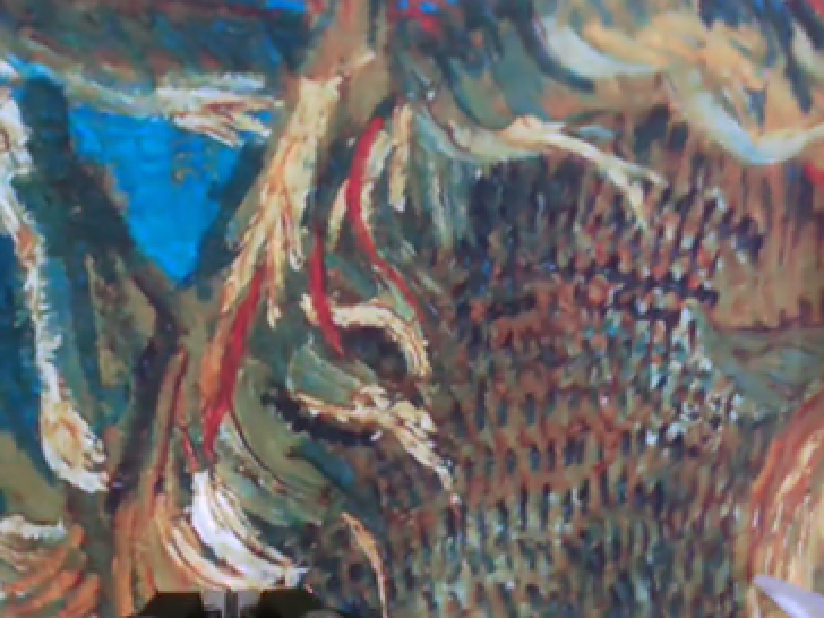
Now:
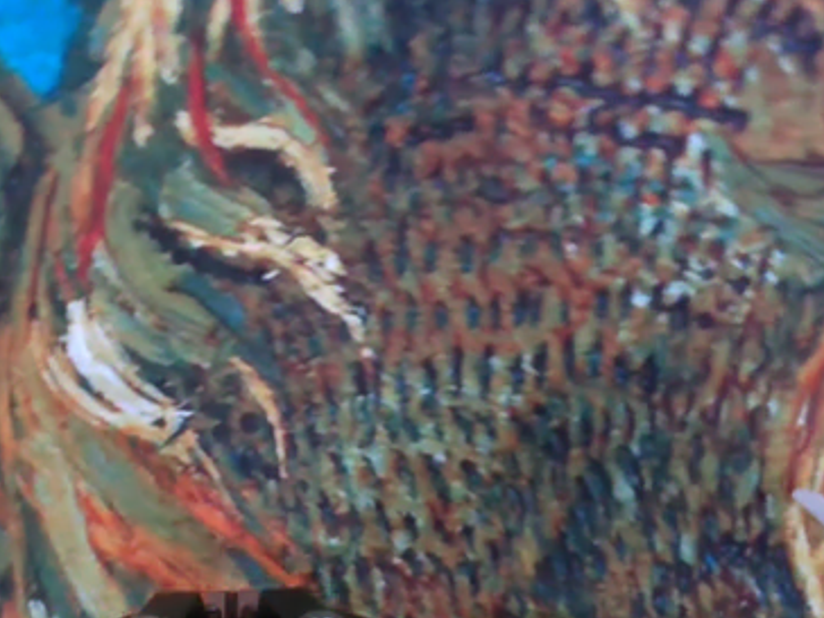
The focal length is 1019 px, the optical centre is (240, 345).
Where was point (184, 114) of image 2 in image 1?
[307, 296]
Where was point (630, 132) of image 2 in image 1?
[643, 308]
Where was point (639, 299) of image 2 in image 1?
[650, 439]
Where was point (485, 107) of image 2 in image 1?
[543, 290]
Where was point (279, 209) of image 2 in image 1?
[384, 378]
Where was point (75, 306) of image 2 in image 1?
[200, 478]
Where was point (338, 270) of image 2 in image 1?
[431, 428]
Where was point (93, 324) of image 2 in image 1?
[217, 494]
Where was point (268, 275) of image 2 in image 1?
[374, 436]
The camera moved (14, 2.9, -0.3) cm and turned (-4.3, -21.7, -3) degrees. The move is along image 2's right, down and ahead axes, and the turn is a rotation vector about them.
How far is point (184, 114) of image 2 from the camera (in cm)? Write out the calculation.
In image 1: (307, 296)
Lens distortion: small
With the camera's turn undone = (307, 296) rotated by (4.3, 21.7, 3) degrees = (732, 224)
Shift in x = 732 - 184 = 548 px
Pixels from centre = 732 - 240 = 492 px
Depth = (focal length * move right - pixels from centre * move ahead) / shift = (1019 * 14 - 492 * (-0.3)) / 548 = (14266 - (-147.6)) / 548 = 14413.6 / 548 = 26.3 cm
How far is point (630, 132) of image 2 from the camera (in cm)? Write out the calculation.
In image 1: (643, 308)
Lens distortion: small
With the camera's turn undone = (643, 308) rotated by (4.3, 21.7, 3) degrees = (1208, 248)
Shift in x = 1208 - 630 = 578 px
Pixels from centre = 1208 - 240 = 968 px
Depth = (focal length * move right - pixels from centre * move ahead) / shift = (1019 * 14 - 968 * (-0.3)) / 578 = (14266 - (-290.4)) / 578 = 14556.4 / 578 = 25.2 cm
